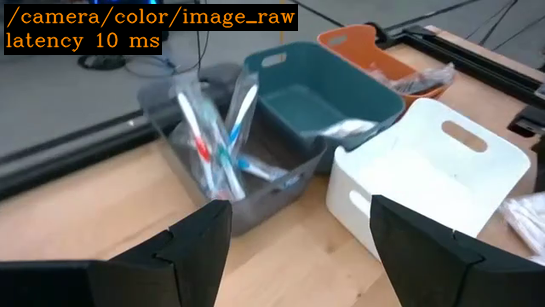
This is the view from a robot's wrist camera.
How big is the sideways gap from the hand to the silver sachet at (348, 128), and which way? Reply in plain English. Best guess: 78 mm to the right.
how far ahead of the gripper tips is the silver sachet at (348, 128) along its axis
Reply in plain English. 229 mm.
